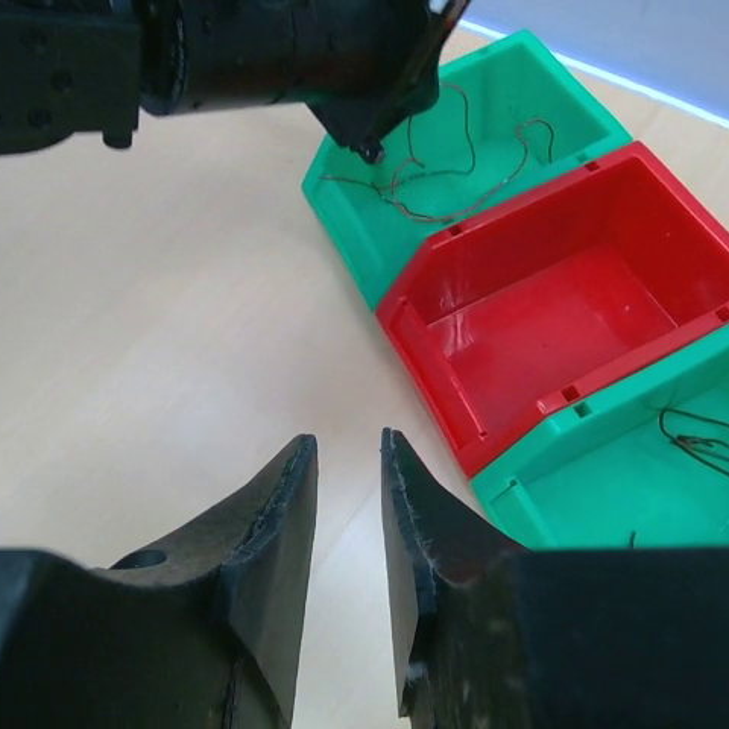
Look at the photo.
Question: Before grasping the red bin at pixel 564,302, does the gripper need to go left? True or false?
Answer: False

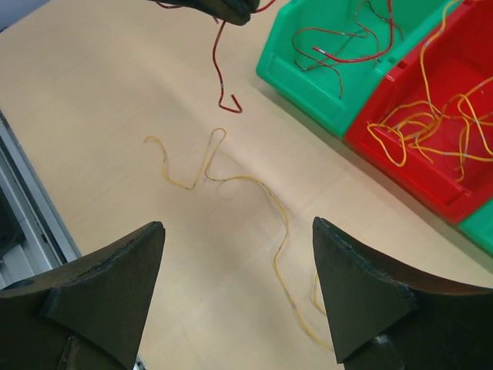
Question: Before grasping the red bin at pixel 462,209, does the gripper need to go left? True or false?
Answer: False

